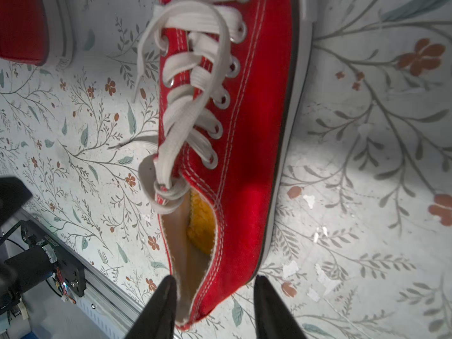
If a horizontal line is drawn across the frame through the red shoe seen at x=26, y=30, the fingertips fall below it.
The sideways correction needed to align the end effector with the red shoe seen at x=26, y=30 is 7 in left.
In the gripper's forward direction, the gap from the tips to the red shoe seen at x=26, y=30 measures 7 in.
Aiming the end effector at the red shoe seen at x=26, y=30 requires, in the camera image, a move up.
